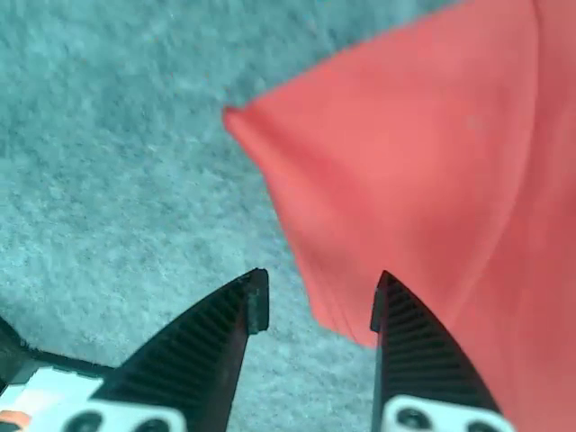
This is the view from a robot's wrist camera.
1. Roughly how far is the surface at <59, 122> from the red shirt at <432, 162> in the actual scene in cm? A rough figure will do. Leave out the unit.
13
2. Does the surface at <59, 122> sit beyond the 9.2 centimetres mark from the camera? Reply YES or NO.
YES
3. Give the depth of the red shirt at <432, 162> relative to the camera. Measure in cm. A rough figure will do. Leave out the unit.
13
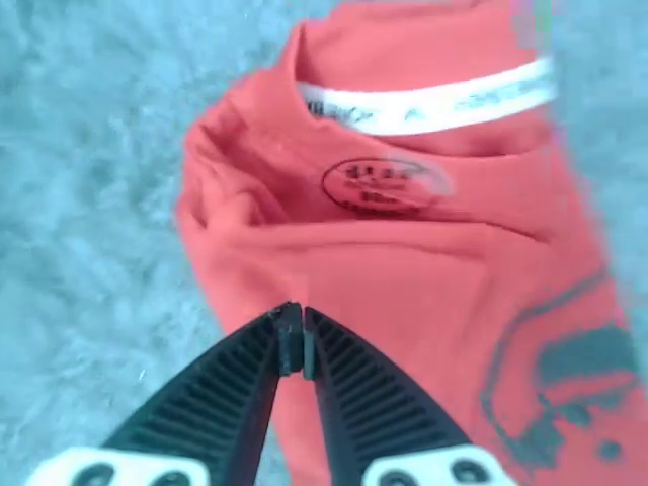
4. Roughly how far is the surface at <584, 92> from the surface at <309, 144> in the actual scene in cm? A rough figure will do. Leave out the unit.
8
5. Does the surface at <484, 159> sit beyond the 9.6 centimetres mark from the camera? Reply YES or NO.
YES
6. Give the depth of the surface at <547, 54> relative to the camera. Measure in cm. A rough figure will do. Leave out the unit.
13
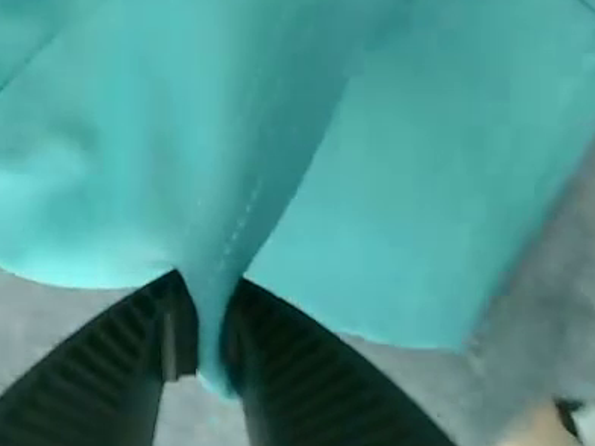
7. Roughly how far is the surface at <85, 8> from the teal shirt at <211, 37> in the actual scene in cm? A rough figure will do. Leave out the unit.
4
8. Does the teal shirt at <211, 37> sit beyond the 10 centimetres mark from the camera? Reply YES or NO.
YES
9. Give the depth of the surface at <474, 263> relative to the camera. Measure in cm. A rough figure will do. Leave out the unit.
22
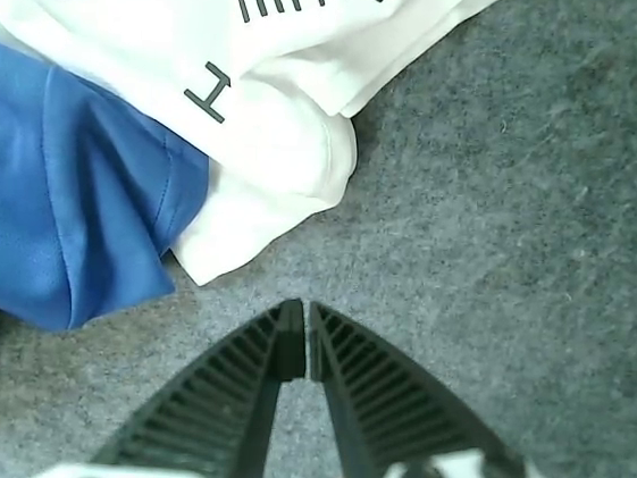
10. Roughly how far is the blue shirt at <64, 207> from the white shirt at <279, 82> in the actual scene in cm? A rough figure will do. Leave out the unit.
9
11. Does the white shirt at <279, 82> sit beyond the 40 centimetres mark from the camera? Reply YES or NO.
NO
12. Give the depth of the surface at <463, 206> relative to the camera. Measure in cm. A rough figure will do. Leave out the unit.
22
